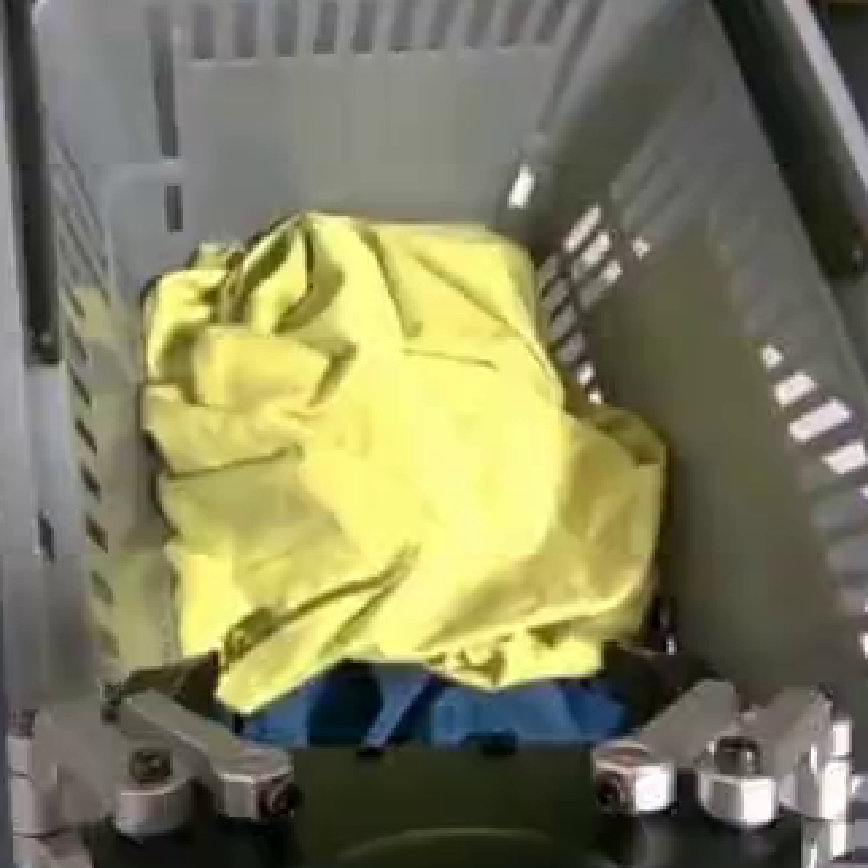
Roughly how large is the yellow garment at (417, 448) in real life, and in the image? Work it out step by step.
True size ≈ 23.2 cm
Edge pixels: (162, 473), (645, 427)
Size in pixels = √((645 - 162)² + (473 - 427)²) = 485 px
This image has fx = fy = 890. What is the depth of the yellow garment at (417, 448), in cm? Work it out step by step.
Distance = focal length · true size / size in pixels = 890 · 23.2 / 485 = 42.6 cm
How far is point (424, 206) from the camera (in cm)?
47.9
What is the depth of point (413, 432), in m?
0.406
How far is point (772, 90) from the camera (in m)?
0.344
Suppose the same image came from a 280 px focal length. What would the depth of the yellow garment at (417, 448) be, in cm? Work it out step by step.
Distance = focal length · true size / size in pixels = 280 · 23.2 / 485 = 13.4 cm
